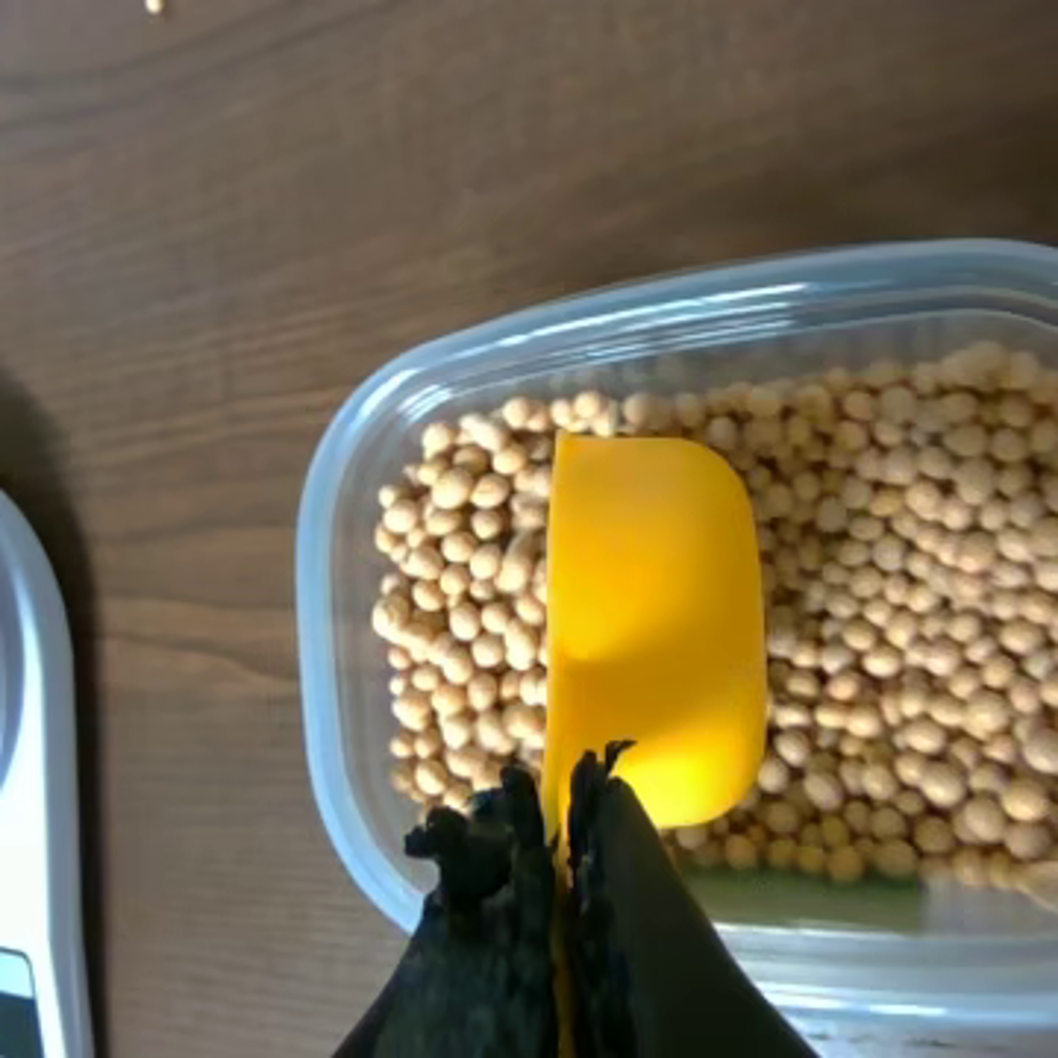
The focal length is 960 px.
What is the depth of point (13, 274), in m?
0.341
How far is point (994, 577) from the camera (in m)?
0.162
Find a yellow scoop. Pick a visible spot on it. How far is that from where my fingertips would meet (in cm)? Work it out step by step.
Where the fingertips would meet: pixel (529, 874), depth: about 9.5 cm
Yellow scoop: pixel (653, 574), depth: about 13.1 cm
Forward = object depth - fingertip depth = 13.1 - 9.5 = 3.6 cm
Right of the fingertips: about 1.7 cm
Down from the fingertips: about -2.8 cm
Total distance = sqrt(forward^2 + right^2 + down^2) = sqrt(3.6^2 + 1.7^2 + (-2.8)^2) = 4.9 cm
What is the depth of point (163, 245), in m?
0.309
